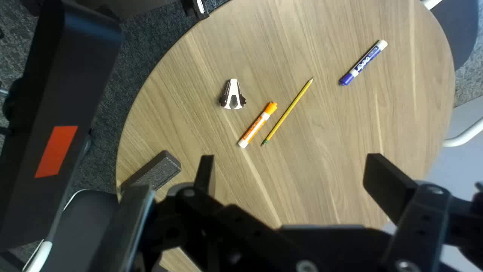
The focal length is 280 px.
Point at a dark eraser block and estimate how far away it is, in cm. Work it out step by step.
Position in the image: (154, 171)
Opposite edges: (141, 167), (159, 188)
Size in pixels = √((159 - 141)² + (188 - 167)²) = 28 px
Real size ≈ 5.8 cm
Distance from the camera = focal length · real size / size in pixels = 280 · 5.8 / 28 = 58.0 cm
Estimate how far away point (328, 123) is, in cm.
65.2
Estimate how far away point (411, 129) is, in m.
0.738
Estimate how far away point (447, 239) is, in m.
0.115
